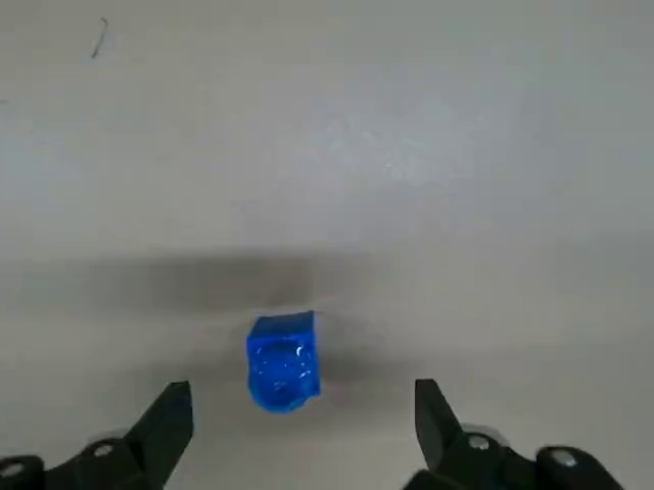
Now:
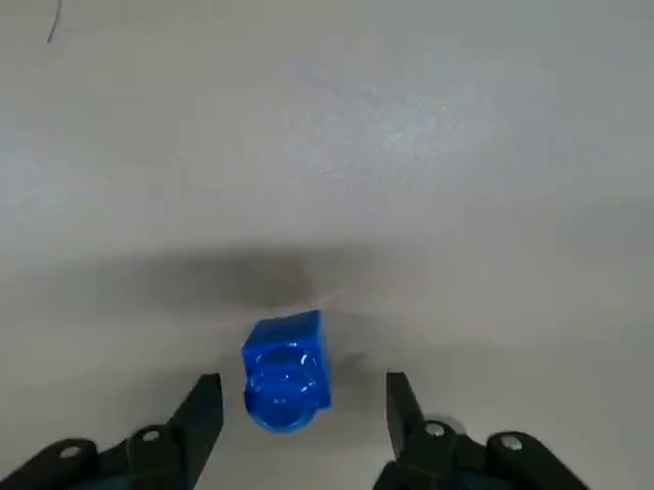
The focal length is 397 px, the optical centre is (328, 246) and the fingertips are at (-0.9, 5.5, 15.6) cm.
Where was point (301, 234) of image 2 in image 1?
[303, 243]
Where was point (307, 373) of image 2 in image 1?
[303, 363]
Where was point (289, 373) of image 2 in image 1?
[287, 362]
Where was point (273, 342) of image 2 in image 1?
[274, 335]
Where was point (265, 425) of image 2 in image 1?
[264, 404]
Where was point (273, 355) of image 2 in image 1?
[273, 347]
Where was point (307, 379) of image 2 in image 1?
[303, 368]
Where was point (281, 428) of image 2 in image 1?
[279, 408]
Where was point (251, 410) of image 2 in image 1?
[254, 391]
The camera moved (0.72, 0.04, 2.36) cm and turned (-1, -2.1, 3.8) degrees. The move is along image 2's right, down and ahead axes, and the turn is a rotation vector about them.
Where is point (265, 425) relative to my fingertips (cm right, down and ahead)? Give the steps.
Same point in image 1: (264, 404)
Lens distortion: small
Without the rotation = (264, 404) rotated by (1, 2.1, -3.8) degrees = (289, 399)
Shift in y = 399 - 425 = -26 px
Pixels from centre = 399 - 246 = 153 px
Depth = (focal length * move down - pixels from centre * move ahead) / shift = (397 * 0.04 - 153 * 2.36) / (-26) = (15.88 - 361.08) / (-26) = -345.2 / (-26) = 13.3 cm
Right of the camera = (x - centre x) * depth / focal length = (265 - 328) * 13.3 / 397 = -2.1 cm
Down from the camera = (y - centre y) * depth / focal length = (425 - 246) * 13.3 / 397 = 6.0 cm
From the fingertips = (right, down, depth) - fingertips = (-2.1, 6.0, 13.3) - (-0.9, 5.5, 15.6) = (-1.2, 0.5, -2.3) cm
Between the fingers? yes
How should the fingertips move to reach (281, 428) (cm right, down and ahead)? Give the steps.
Same point in image 1: (279, 408)
Lens distortion: small
Without the rotation = (279, 408) rotated by (1, 2.1, -3.8) degrees = (304, 402)
Shift in y = 402 - 428 = -26 px
Pixels from centre = 402 - 246 = 156 px
Depth = (focal length * move down - pixels from centre * move ahead) / shift = (397 * 0.04 - 156 * 2.36) / (-26) = (15.88 - 368.16) / (-26) = -352.28 / (-26) = 13.5 cm
Right of the camera = (x - centre x) * depth / focal length = (281 - 328) * 13.5 / 397 = -1.6 cm
Down from the camera = (y - centre y) * depth / focal length = (428 - 246) * 13.5 / 397 = 6.2 cm
From the fingertips = (right, down, depth) - fingertips = (-1.6, 6.2, 13.5) - (-0.9, 5.5, 15.6) = (-0.7, 0.7, -2.1) cm
Between the fingers? yes
